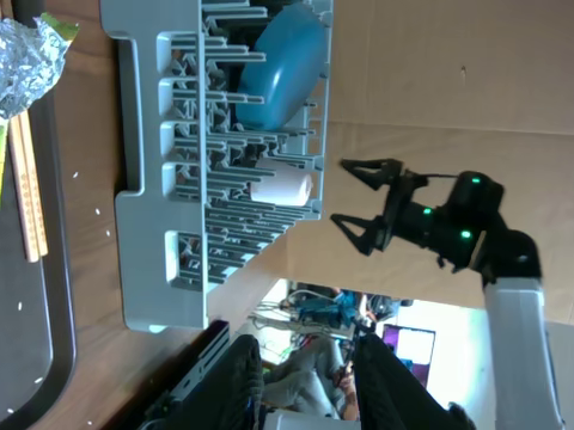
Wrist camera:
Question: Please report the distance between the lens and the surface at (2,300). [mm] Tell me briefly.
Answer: The surface at (2,300) appears at a camera distance of 310 millimeters.

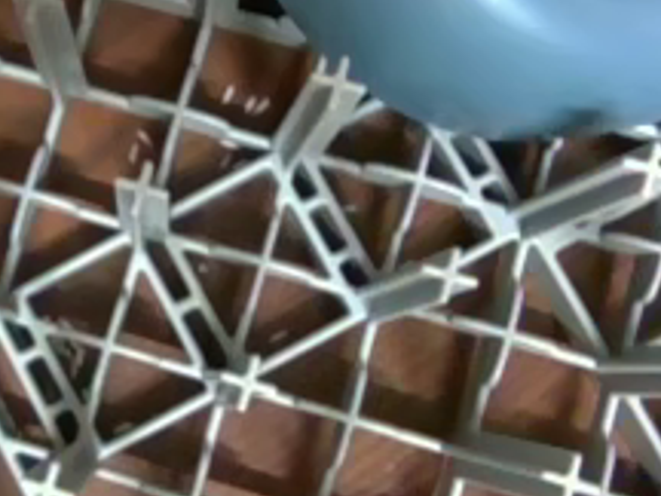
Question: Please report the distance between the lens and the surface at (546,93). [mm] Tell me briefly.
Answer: The surface at (546,93) appears at a camera distance of 270 millimeters.

